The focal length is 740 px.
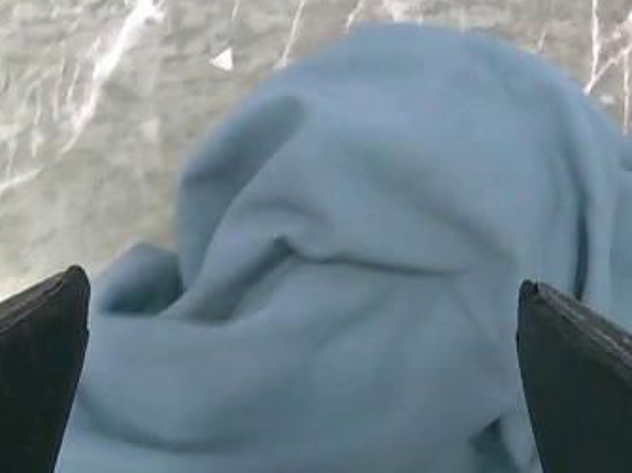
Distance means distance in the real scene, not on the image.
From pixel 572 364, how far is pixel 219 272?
134mm

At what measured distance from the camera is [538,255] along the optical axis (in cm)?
22.4

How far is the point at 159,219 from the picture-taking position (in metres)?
0.306

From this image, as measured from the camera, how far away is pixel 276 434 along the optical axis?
8.88 inches

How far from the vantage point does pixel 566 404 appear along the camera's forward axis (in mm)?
118

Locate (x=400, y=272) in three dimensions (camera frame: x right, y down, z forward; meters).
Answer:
(0.026, 0.011, 0.224)

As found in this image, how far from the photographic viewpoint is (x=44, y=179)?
0.296 metres

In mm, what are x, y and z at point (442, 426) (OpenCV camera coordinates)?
(38, 58, 225)

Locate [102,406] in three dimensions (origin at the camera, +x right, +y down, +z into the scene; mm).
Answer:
(-66, 53, 232)

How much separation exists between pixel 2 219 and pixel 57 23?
3.42 inches

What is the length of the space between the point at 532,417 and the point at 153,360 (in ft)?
0.420

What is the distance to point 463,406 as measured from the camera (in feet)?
0.738

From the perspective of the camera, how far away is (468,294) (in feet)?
0.735

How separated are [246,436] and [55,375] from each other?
10.3 cm

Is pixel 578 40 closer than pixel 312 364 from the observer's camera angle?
No

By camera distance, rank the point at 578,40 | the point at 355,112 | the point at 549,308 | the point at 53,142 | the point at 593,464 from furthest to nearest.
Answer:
1. the point at 578,40
2. the point at 53,142
3. the point at 355,112
4. the point at 549,308
5. the point at 593,464

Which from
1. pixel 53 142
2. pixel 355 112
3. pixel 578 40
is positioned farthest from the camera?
pixel 578 40

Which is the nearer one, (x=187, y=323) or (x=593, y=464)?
(x=593, y=464)

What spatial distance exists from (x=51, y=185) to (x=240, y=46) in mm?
103

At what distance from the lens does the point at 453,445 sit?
0.231m

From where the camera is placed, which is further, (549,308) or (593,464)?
(549,308)

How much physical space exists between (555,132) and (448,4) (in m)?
0.163

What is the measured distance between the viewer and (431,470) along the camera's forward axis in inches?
9.20
